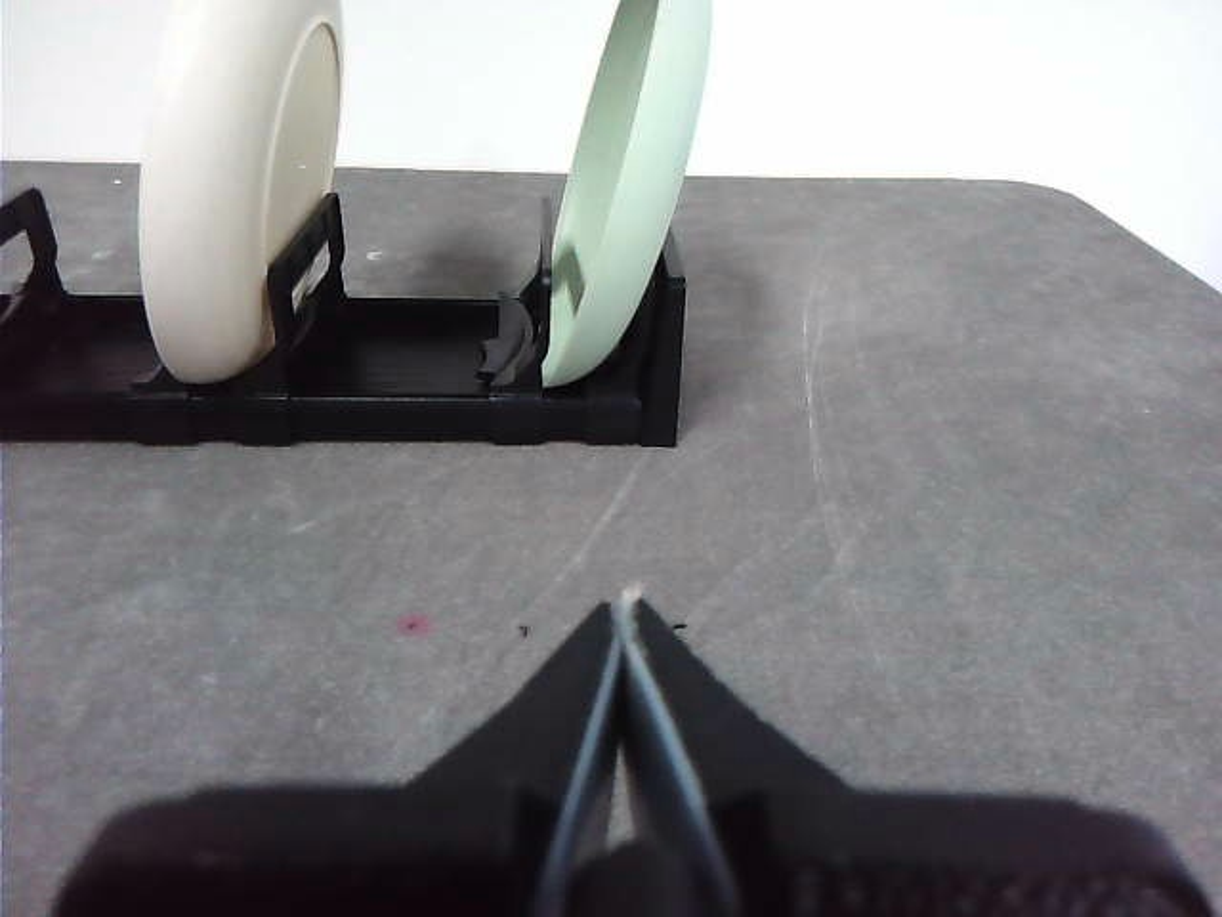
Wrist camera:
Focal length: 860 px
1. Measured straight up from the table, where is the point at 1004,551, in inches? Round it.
0
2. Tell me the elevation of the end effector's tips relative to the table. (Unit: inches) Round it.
5
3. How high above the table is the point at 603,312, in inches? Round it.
3
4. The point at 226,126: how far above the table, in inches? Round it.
5
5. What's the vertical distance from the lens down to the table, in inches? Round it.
8
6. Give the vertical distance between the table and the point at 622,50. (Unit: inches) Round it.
6
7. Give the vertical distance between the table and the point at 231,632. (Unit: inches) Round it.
0
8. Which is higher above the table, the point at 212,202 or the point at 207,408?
point at 212,202
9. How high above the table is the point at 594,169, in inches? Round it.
4
